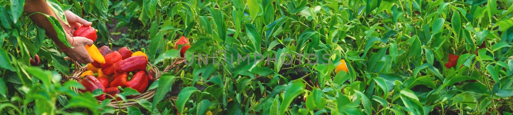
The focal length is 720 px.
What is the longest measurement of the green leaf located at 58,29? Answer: 0.13 meters
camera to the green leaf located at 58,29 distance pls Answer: 2.00 meters
